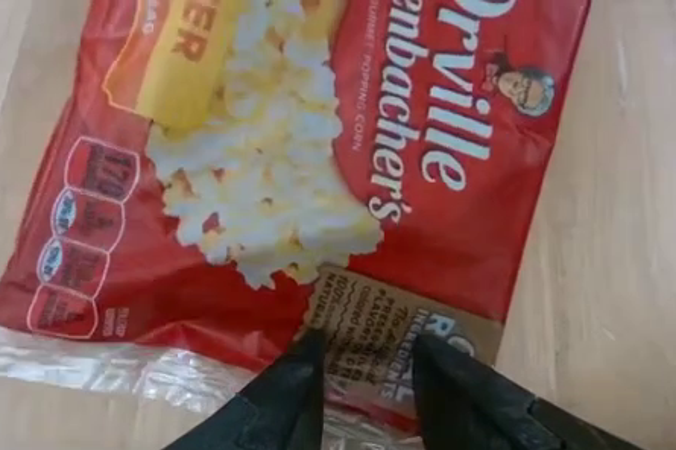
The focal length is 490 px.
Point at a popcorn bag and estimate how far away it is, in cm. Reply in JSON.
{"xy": [290, 175], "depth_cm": 10.2}
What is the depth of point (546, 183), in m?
0.125
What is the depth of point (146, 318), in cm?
10.3
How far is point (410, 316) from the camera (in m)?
0.103
